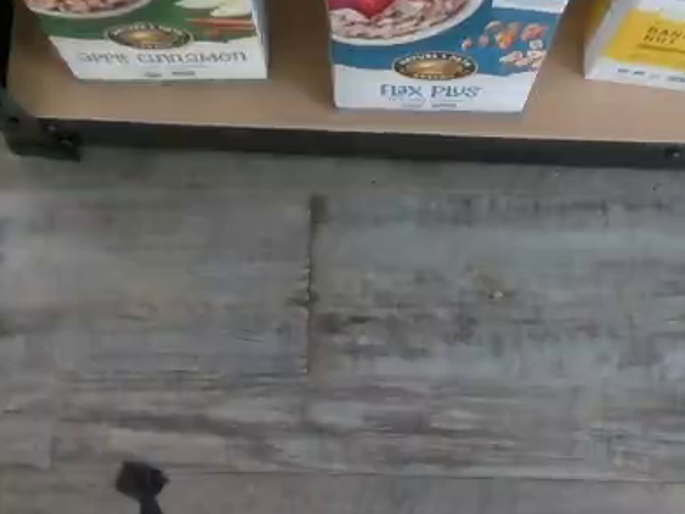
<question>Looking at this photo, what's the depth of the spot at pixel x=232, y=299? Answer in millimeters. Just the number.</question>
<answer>764</answer>
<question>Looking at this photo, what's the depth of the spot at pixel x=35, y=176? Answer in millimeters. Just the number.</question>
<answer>784</answer>
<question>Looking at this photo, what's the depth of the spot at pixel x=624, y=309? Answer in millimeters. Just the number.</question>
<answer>754</answer>
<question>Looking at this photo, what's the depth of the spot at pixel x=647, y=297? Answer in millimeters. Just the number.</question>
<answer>755</answer>
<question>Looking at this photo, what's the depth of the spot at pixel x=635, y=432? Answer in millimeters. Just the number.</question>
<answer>740</answer>
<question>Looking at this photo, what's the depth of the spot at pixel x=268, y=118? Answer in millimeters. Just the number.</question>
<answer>705</answer>
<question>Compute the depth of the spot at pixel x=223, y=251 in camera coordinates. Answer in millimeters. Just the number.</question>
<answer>770</answer>
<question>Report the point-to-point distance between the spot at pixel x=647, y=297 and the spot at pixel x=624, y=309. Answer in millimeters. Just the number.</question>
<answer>19</answer>
